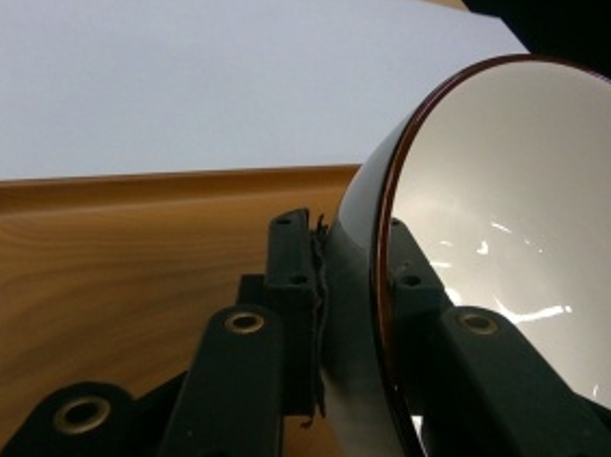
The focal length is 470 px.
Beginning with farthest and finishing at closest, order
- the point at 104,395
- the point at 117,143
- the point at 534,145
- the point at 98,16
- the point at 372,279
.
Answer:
the point at 98,16 → the point at 117,143 → the point at 534,145 → the point at 372,279 → the point at 104,395

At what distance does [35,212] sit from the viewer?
0.575 feet

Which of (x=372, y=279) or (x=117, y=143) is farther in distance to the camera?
(x=117, y=143)

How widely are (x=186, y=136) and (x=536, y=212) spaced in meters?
0.16

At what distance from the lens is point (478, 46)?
0.51 meters

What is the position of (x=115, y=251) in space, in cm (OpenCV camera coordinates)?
(-7.5, 0.9, 18.3)

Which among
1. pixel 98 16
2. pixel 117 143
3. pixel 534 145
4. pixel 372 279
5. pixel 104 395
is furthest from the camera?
pixel 98 16

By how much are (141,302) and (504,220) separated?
140mm

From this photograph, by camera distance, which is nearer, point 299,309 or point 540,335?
point 299,309

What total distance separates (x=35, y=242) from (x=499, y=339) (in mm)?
164

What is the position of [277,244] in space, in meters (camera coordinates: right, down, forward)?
(-0.006, 0.003, 0.096)

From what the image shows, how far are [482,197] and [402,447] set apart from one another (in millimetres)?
121

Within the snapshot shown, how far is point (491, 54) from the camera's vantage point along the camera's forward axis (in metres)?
0.51

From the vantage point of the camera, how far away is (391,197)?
8.7 cm

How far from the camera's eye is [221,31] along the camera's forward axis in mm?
302

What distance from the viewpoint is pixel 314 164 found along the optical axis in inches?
10.74

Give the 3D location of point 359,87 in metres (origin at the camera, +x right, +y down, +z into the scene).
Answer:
(0.039, -0.103, 0.345)

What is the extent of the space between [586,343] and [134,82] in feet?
0.77

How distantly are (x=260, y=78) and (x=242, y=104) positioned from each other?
0.03 meters

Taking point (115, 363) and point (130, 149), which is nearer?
point (115, 363)

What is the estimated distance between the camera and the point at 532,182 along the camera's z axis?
0.17 meters

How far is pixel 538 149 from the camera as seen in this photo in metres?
0.16

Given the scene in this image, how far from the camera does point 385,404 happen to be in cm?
7.3
